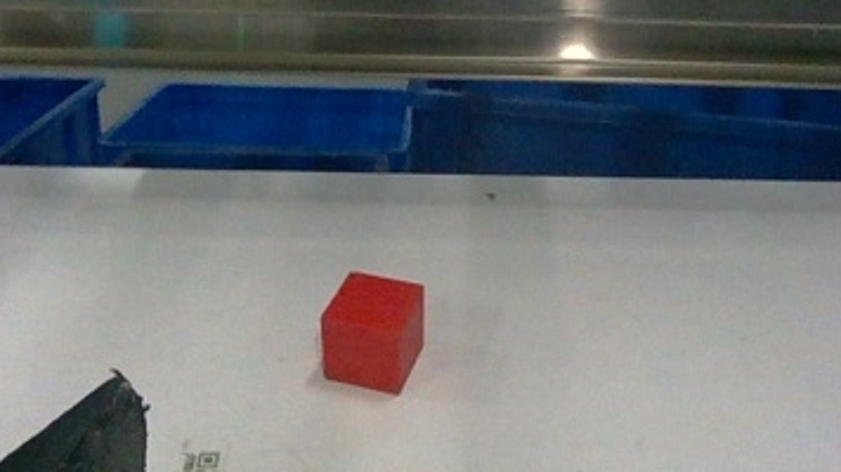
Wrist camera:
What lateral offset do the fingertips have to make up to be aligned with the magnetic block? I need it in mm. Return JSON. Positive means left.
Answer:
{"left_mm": 48}
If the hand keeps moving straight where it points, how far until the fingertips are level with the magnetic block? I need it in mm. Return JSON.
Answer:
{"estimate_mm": 244}
